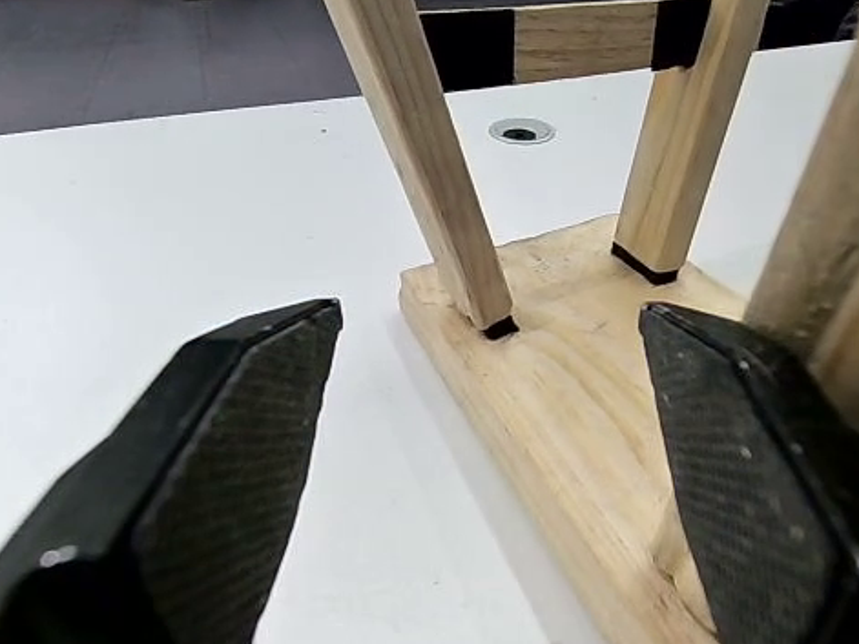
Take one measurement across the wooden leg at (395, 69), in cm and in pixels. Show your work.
Actual size ~ 2.2 cm
Edges: (359, 84), (429, 57)
Size in the image = sqrt((429 - 359)**2 + (84 - 57)**2) = 75 px
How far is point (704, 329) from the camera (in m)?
0.078
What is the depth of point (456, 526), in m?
0.195
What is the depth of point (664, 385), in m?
0.091
